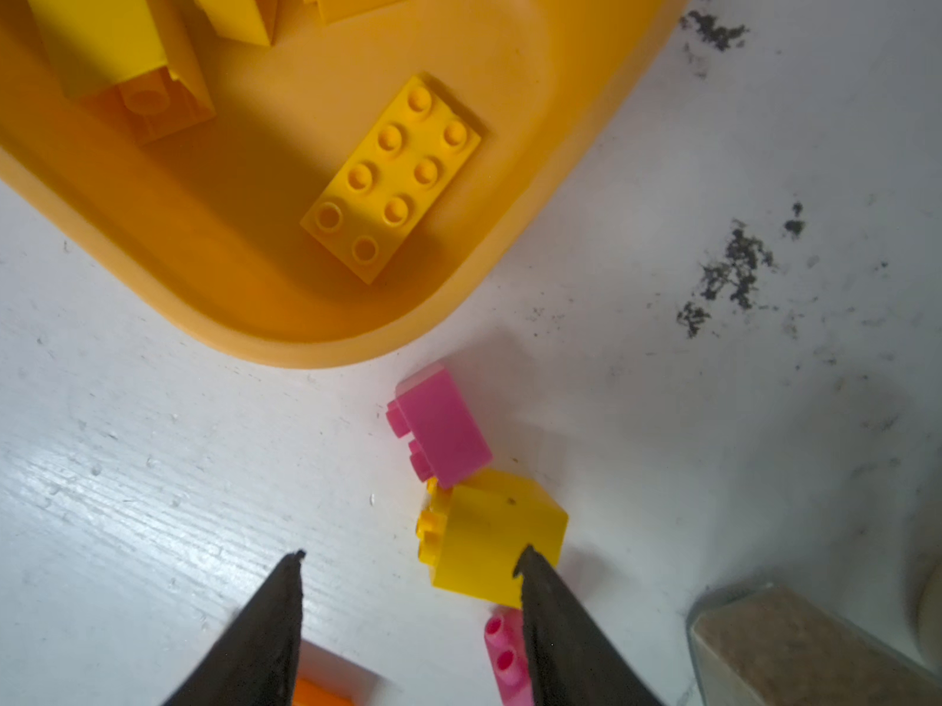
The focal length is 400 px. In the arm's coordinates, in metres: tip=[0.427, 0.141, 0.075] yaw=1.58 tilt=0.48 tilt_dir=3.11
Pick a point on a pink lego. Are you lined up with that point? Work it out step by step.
Pink lego: pixel (429, 413)
Going straight down, the gripper lands at: (406, 484)
Gap right in the image ≈ 0.007 m
Gap up in the image ≈ 0.031 m
Image right, in the arm's axes = (cos(yaw), sin(yaw)) = (cos(1.58), sin(1.58)) = (-0.009, 1.000)
Image up, in the arm's axes = (-sin(yaw), cos(yaw)) = (-1.000, -0.009)
Move = gap right × image right + gap up × image up = 0.007 × (-0.009, 1.000) + 0.031 × (-1.000, -0.009) = (-0.031, 0.007) m
Target = tip + move = (0.427, 0.141) + (-0.031, 0.007) = (0.396, 0.148) m
Distance to move = √((-0.031)² + 0.007²) = 0.032 m
Lined up (within 0.02 m)? 0.032 ≥ 0.02, so no
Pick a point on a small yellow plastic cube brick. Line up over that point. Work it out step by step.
Small yellow plastic cube brick: pixel (481, 520)
Going straight down, the gripper lands at: (406, 484)
Gap right in the image ≈ 0.024 m
Gap up in the image ≈ -0.002 m
Image right, in the arm's axes = (cos(yaw), sin(yaw)) = (cos(1.58), sin(1.58)) = (-0.009, 1.000)
Image up, in the arm's axes = (-sin(yaw), cos(yaw)) = (-1.000, -0.009)
Move = gap right × image right + gap up × image up = 0.024 × (-0.009, 1.000) + (-0.002) × (-1.000, -0.009) = (0.002, 0.024) m
Target = tip + move = (0.427, 0.141) + (0.002, 0.024) = (0.429, 0.165) m
Distance to move = √(0.002² + 0.024²) = 0.024 m
Lined up already (within 0.02 m)? 0.024 ≥ 0.02, so no
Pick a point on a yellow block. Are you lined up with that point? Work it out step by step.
Yellow block: pixel (119, 49)
Going straight down, the gripper lands at: (406, 484)
Gap right in the image ≈ -0.084 m
Gap up in the image ≈ 0.131 m
Image right, in the arm's axes = (cos(yaw), sin(yaw)) = (cos(1.58), sin(1.58)) = (-0.009, 1.000)
Image up, in the arm's axes = (-sin(yaw), cos(yaw)) = (-1.000, -0.009)
Move = gap right × image right + gap up × image up = -0.084 × (-0.009, 1.000) + 0.131 × (-1.000, -0.009) = (-0.130, -0.085) m
Target = tip + move = (0.427, 0.141) + (-0.130, -0.085) = (0.297, 0.056) m
Distance to move = √((-0.130)² + (-0.085)²) = 0.155 m
Lined up (within 0.02 m)? 0.155 ≥ 0.02, so no
